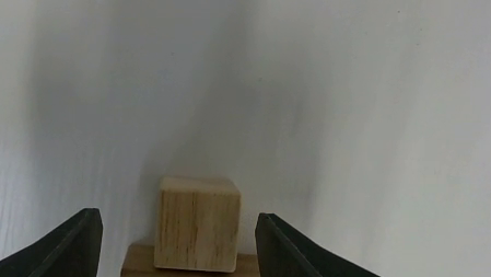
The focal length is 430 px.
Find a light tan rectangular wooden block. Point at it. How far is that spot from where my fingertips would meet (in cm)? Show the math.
Where the fingertips would meet: at (174, 225), depth ≈ 14.9 cm
Light tan rectangular wooden block: at (200, 209), depth ≈ 15.1 cm
Forward = object depth - fingertip depth = 15.1 - 14.9 = 0.2 cm
Right of the fingertips ≈ 0.9 cm
Down from the fingertips ≈ -0.5 cm
Distance = √(forward² + right² + down²) = √(0.2² + 0.9² + (-0.5)²) = 1.0 cm
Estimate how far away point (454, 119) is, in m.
0.177
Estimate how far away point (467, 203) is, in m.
0.182
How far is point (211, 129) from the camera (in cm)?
17.6
